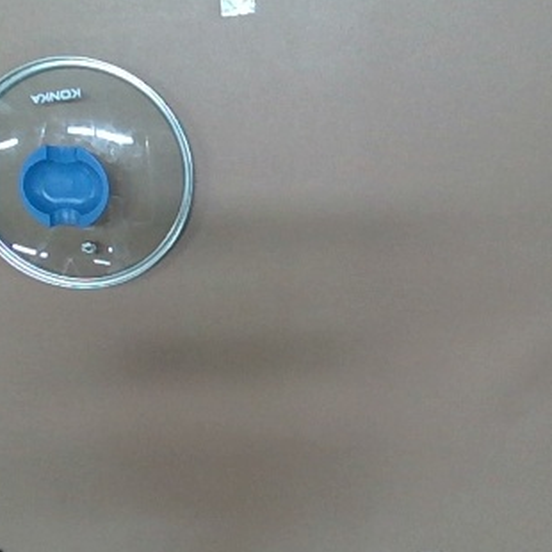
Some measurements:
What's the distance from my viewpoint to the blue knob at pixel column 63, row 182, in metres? 0.491 m.
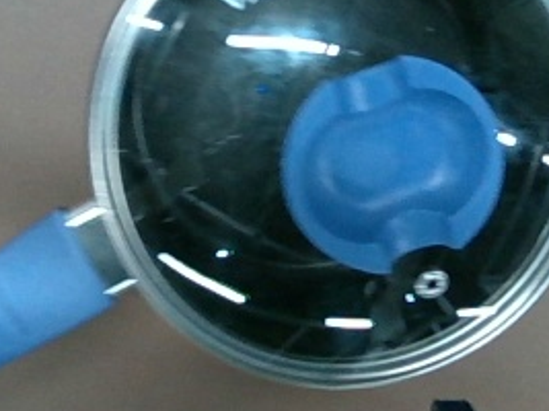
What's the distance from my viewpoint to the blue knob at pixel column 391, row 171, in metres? 0.214 m.
